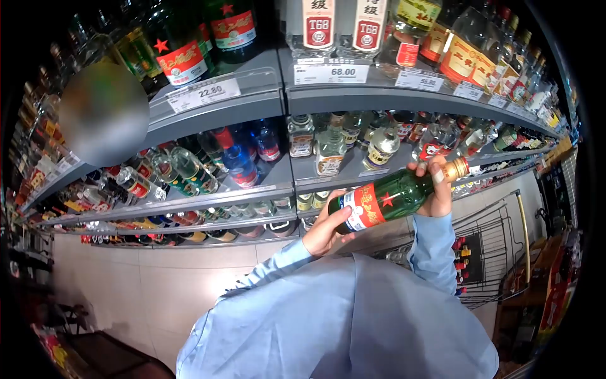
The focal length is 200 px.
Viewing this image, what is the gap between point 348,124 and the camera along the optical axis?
18.77 inches

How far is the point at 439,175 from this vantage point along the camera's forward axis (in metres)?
0.21

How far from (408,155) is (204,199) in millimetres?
702

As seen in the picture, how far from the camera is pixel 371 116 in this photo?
479 mm

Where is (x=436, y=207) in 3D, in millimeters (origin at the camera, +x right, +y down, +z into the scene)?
(210, 29, 226)

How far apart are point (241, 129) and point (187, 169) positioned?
0.661 feet

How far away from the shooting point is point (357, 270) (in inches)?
9.85

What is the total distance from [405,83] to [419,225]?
0.23 metres

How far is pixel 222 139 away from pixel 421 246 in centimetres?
42.5

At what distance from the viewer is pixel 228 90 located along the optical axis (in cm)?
22.3

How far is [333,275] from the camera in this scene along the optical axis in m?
0.24

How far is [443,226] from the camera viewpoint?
0.23 m

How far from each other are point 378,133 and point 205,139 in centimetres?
43.8

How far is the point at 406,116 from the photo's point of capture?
469mm

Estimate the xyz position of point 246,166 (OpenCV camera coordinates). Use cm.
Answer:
(-10.9, -5.1, 45.4)

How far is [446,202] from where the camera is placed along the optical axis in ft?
0.70

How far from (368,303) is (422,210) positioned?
0.547 ft

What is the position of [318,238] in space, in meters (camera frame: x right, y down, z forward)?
(0.043, 0.086, 0.318)
